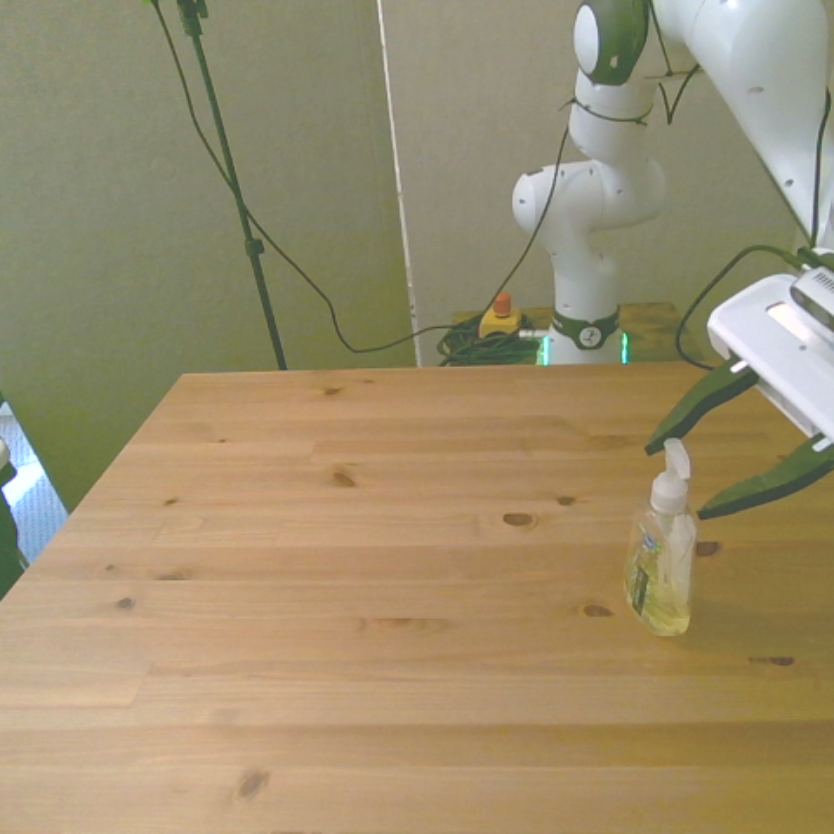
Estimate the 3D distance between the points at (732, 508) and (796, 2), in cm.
45.1
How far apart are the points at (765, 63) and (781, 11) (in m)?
0.04
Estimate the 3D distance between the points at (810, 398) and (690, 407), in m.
0.08
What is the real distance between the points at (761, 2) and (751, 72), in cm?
5.4
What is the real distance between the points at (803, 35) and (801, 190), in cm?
13.1
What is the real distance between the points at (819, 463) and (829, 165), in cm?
34.0
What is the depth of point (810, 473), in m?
0.47
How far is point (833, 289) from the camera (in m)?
0.50
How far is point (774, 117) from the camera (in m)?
0.64
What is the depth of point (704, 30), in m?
0.65
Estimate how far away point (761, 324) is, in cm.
52.8
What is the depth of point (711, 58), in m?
0.65
